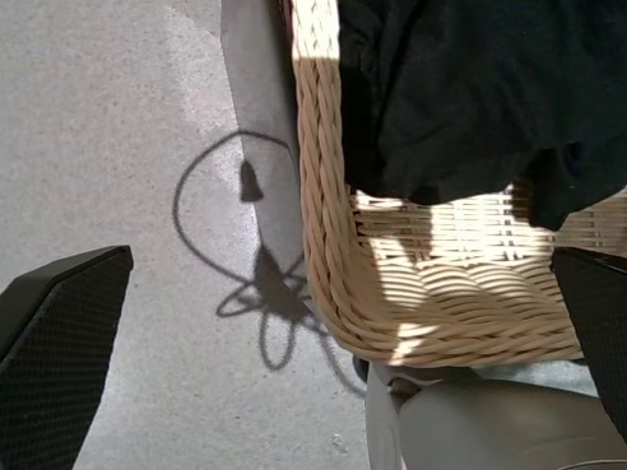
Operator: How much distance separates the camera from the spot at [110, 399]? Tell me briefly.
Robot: 64.1 centimetres or so.
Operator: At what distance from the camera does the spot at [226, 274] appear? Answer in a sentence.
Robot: It's 62.7 centimetres away.
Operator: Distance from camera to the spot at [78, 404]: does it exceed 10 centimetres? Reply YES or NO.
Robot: NO
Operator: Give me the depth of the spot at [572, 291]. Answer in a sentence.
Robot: I'd estimate 10.6 centimetres.
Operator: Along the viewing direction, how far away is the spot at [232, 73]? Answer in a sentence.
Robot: That's 56.5 centimetres.
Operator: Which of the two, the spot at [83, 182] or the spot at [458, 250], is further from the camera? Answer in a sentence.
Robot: It would be the spot at [83, 182].
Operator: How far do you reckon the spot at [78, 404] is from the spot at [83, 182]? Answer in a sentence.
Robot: My estimate is 58.2 centimetres.
